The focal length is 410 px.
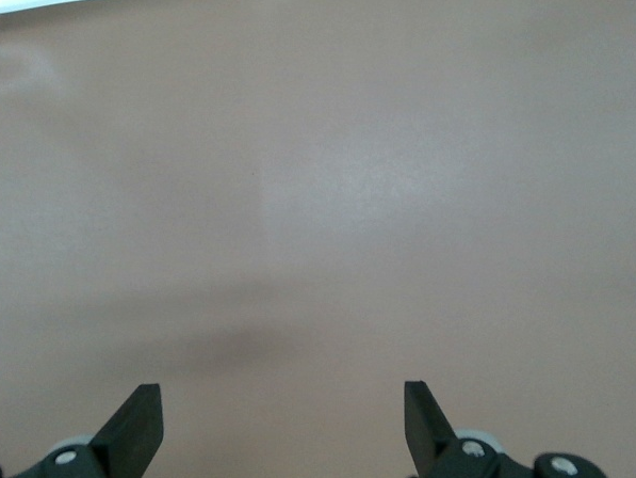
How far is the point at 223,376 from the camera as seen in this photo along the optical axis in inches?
24.78

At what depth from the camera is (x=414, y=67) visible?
619mm

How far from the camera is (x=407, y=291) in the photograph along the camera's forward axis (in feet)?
2.07

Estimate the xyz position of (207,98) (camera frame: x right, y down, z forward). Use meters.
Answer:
(-0.166, -0.210, 0.613)

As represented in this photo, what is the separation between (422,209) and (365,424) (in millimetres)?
341

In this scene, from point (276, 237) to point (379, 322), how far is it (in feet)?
0.67

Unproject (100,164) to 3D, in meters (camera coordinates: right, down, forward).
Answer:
(-0.328, -0.112, 0.612)

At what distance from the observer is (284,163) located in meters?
0.62

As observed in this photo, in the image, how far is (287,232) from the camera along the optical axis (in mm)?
624

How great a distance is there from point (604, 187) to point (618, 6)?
0.27 metres

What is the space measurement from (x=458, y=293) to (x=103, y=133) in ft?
1.94

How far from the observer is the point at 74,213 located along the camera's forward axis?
0.61 m

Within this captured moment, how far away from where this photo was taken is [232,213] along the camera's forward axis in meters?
0.62

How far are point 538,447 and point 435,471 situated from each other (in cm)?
69.2

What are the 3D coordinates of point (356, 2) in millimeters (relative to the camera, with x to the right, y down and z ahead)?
(58, -354, 612)

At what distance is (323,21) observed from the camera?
0.61 meters

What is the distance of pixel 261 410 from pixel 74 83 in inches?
22.46

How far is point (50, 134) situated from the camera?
1.996 ft
